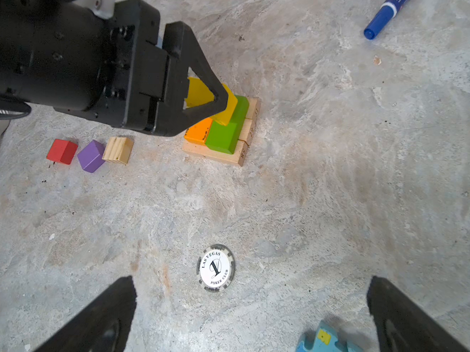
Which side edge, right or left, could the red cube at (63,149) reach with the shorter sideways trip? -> left
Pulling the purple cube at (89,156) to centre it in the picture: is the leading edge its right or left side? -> right
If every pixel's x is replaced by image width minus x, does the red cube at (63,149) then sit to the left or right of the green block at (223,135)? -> right
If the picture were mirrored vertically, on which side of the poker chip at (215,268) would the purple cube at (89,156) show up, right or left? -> left
